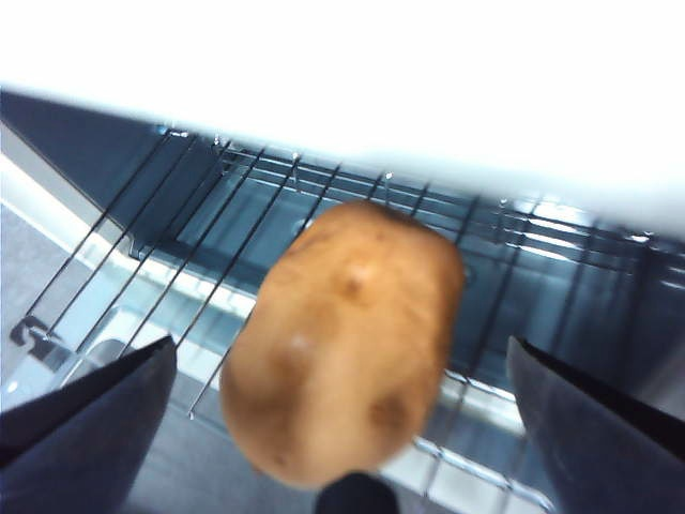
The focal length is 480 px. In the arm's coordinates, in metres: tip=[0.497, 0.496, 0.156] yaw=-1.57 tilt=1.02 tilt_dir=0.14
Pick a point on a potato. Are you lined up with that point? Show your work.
Potato: at (343, 343)
Spot straight below the gripper: (350, 348)
Error right in the image ≈ 0.002 m
Error up in the image ≈ -0.007 m
Image right, in the arm's axes = (cos(yaw), sin(yaw)) = (cos(-1.57), sin(-1.57)) = (0.001, -1.000)
Image up, in the arm's axes = (-sin(yaw), cos(yaw)) = (1.000, 0.001)
Move = error right × image right + error up × image up = 0.002 × (0.001, -1.000) + (-0.007) × (1.000, 0.001) = (-0.007, -0.002) m
Goal = tip + move = (0.497, 0.496) + (-0.007, -0.002) = (0.490, 0.494) m
Length of the move = √((-0.007)² + (-0.002)²) = 0.007 m
Lined up (within 0.02 m)? 0.007 < 0.02, so yes
